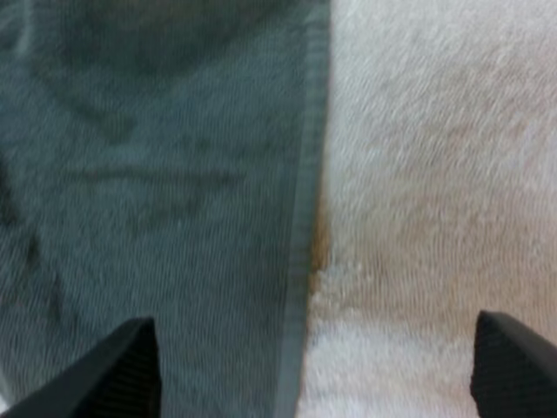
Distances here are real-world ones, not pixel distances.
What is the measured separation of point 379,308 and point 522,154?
0.113 m

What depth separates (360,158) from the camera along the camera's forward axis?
290 millimetres

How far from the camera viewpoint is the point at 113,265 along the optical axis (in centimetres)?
28.8

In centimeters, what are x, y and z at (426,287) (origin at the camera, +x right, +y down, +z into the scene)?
(7.6, 3.8, 28.6)

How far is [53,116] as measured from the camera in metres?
0.296

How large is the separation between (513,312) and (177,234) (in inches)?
7.24

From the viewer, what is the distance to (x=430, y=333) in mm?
285

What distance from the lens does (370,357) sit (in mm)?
286

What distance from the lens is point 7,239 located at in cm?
29.2

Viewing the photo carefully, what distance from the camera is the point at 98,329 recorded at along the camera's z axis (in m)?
0.287

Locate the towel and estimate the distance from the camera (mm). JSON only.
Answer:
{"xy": [157, 174], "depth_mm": 291}

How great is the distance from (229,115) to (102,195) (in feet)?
0.269

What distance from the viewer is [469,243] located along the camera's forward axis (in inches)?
11.25

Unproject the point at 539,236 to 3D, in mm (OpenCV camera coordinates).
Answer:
(135, 10, 284)

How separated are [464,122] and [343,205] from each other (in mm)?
79
